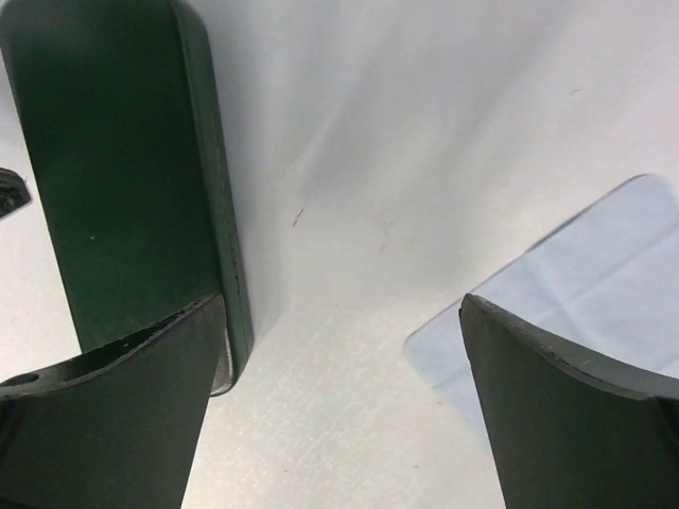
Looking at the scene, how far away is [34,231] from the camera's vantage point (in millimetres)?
197

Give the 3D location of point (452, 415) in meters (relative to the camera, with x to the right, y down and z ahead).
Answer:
(0.055, 0.080, 0.209)

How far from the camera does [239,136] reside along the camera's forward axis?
179 millimetres

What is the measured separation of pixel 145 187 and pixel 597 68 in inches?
7.20

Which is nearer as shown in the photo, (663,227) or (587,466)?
(587,466)

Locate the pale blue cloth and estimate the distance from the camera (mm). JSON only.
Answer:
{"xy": [578, 281], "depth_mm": 186}

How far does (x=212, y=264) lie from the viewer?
6.50 inches

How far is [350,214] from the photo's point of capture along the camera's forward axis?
0.185 meters

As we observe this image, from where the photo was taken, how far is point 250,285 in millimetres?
197

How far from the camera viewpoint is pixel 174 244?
6.44 inches

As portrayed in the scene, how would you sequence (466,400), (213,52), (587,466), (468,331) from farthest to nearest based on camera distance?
(466,400) > (213,52) > (468,331) > (587,466)

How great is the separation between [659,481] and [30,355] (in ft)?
0.866

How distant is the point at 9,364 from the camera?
0.219m

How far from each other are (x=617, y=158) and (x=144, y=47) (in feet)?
0.621

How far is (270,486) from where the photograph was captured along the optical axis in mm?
229

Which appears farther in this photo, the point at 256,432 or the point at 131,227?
the point at 256,432

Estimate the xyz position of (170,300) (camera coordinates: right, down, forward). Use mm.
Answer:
(-72, 18, 170)

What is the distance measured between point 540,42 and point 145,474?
0.193m
